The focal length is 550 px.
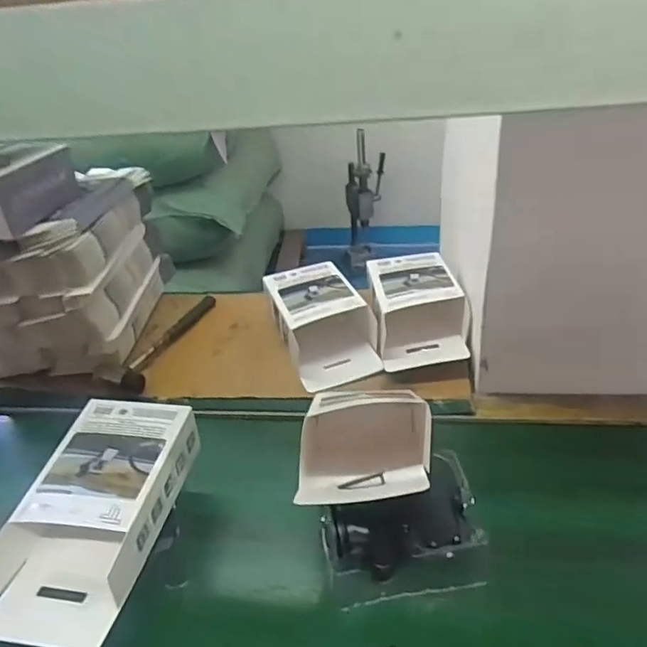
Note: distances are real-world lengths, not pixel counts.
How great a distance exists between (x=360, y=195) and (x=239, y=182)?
86.4cm

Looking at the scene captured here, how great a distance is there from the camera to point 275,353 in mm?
958

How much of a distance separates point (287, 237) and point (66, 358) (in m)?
2.056

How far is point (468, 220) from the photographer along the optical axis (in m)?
1.032

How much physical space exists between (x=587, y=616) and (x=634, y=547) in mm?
78

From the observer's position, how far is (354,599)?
57.1cm

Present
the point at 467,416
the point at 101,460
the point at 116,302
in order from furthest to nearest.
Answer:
the point at 116,302, the point at 467,416, the point at 101,460

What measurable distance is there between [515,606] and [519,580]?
2.5cm

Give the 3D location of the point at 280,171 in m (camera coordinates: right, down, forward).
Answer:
(-0.212, -0.749, 2.715)

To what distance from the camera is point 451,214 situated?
1.173 m

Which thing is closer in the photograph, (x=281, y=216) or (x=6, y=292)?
(x=6, y=292)

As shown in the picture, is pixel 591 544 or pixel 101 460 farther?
pixel 101 460

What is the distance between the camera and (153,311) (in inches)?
42.34

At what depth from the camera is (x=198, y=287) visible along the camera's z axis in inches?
80.44

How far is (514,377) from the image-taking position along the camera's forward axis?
81.9 cm

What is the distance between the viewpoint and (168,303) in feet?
3.641

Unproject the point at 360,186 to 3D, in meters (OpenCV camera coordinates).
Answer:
(0.176, -0.657, 2.642)

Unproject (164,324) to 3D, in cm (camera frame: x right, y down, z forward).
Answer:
(-31.2, 0.2, 108.1)

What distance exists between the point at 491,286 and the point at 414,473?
371 mm

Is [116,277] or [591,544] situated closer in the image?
[591,544]

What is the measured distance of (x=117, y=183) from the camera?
100.1cm

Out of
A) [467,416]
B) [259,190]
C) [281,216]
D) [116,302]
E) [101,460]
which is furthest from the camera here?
[281,216]

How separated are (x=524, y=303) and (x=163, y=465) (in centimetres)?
55.4
